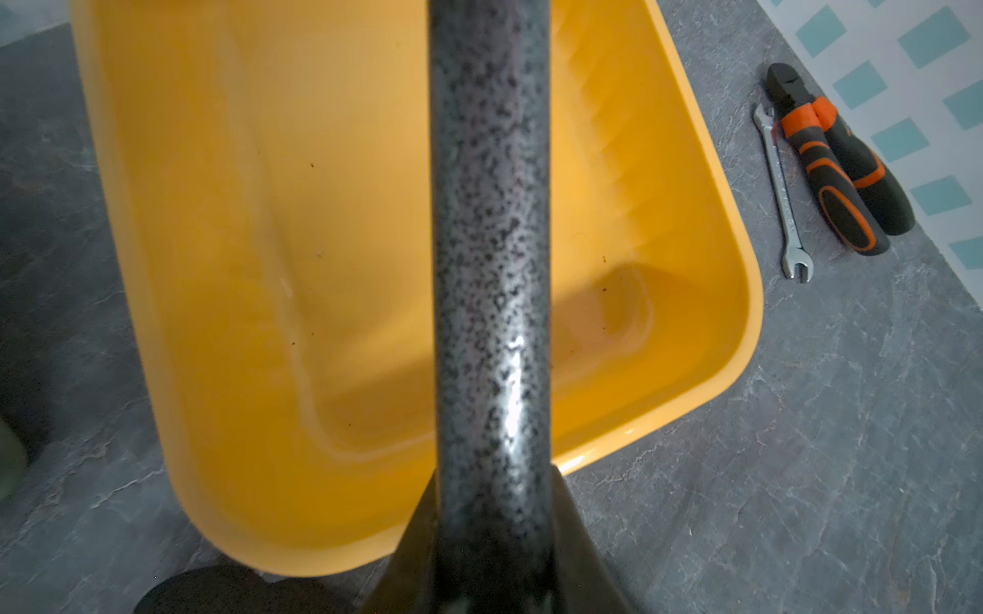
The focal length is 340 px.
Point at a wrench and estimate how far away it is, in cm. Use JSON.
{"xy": [782, 185], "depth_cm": 26.8}
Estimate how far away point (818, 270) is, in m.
0.27
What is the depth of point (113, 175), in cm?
12.0
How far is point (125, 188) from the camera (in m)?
0.12
